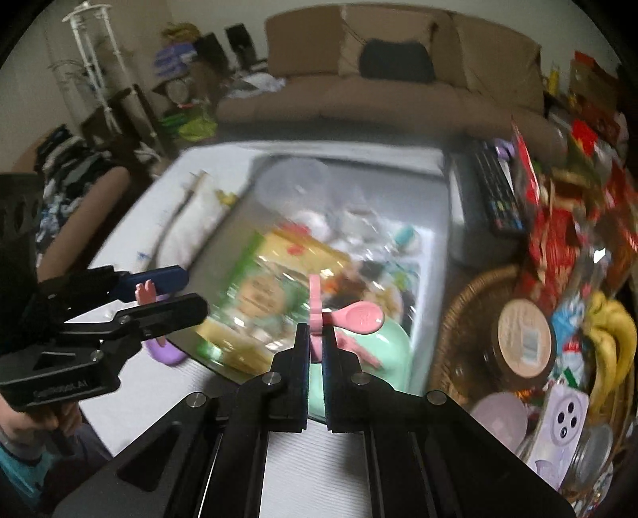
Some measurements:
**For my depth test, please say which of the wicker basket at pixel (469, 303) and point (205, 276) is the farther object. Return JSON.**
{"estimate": "point (205, 276)"}

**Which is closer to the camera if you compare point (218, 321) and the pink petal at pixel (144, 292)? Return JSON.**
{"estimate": "pink petal at pixel (144, 292)"}

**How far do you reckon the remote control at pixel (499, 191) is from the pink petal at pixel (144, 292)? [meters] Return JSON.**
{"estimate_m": 0.397}

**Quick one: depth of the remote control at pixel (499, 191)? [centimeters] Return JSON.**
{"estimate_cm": 25.8}

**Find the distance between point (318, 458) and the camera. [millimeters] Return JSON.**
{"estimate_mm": 220}

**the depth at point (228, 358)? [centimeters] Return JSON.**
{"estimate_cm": 26.6}

